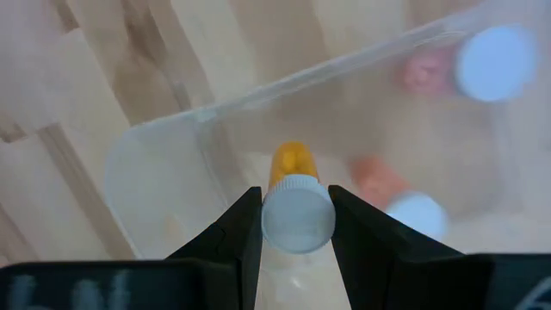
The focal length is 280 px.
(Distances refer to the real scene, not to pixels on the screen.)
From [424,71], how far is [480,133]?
0.054 metres

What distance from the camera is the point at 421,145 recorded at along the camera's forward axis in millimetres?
176

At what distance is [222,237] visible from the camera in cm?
6.7

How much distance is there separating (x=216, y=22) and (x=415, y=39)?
11.6 cm

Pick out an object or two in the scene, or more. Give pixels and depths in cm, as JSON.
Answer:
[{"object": "medicine bottle", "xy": [297, 216], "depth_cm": 9.1}]

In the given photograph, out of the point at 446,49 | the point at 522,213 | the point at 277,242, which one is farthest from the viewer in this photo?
the point at 522,213

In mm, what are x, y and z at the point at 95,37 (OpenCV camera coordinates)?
(-109, -71, 170)

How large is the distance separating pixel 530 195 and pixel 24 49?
0.335 metres

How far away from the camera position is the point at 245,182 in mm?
188

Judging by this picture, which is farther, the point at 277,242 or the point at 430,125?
the point at 430,125

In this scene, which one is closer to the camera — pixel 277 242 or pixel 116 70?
pixel 277 242

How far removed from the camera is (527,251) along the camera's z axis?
18.9 centimetres

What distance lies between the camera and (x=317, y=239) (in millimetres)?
92

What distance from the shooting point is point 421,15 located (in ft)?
0.520

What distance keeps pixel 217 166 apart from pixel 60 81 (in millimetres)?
113

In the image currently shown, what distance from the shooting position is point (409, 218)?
12.1cm

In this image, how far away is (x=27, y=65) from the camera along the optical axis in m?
0.176

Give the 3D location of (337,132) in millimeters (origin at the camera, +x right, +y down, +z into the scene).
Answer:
(41, -13, 177)
